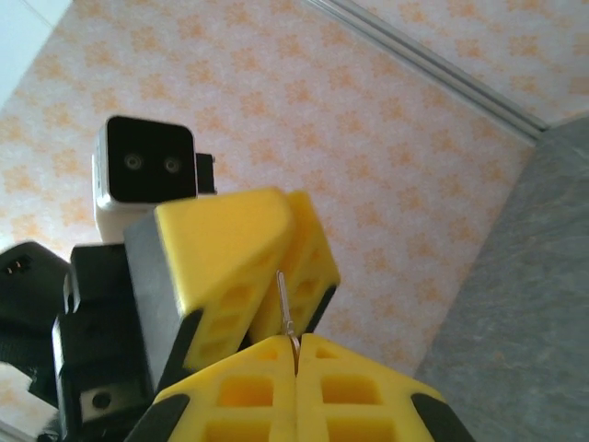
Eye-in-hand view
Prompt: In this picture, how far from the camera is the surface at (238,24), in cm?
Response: Approx. 72 cm

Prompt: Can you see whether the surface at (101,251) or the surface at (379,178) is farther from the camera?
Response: The surface at (379,178)

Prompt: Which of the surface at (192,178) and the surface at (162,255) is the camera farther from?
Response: The surface at (192,178)

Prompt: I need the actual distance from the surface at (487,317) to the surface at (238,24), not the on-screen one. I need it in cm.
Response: Approx. 71 cm

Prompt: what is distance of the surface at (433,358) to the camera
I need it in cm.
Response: Approx. 64 cm

